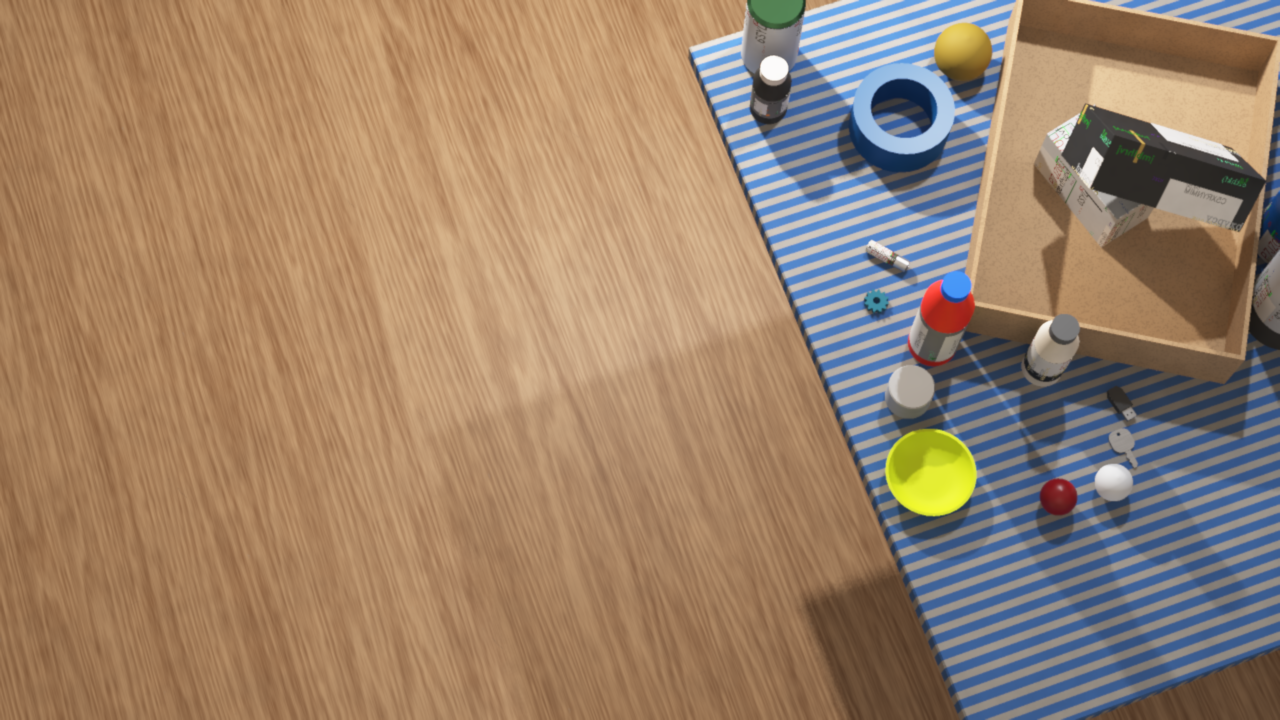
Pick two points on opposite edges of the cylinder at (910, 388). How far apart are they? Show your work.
True span ~ 5.8 cm
Edge pixels: (897, 415), (921, 368)
Apparent span = sqrt((921 - 897)**2 + (415 - 368)**2) = 53 px
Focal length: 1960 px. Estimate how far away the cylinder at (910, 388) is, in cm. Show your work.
Distance = focal length * true span / apparent span = 1960 * 5.8 / 53 = 214.5 cm
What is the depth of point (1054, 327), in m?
2.046
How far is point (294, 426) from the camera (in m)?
2.926
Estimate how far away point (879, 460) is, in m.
2.121
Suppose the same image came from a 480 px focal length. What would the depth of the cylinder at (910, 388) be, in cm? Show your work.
Distance = focal length * true span / apparent span = 480 * 5.8 / 53 = 52.5 cm
